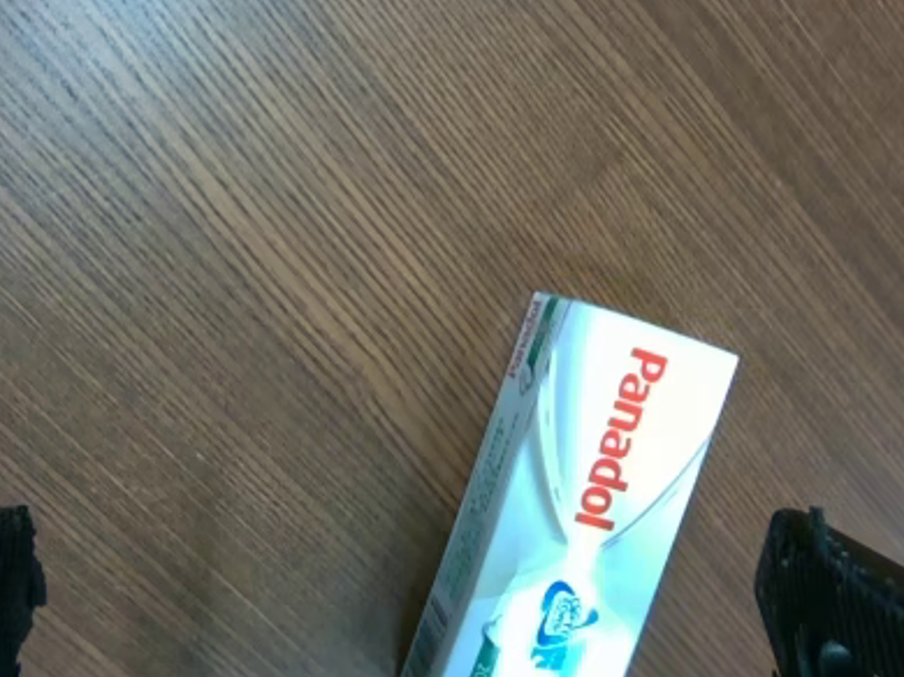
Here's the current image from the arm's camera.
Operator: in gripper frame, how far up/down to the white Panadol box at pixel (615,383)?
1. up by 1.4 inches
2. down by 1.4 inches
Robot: 2. down by 1.4 inches
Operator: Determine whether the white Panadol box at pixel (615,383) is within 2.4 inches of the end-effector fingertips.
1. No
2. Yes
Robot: 1. No
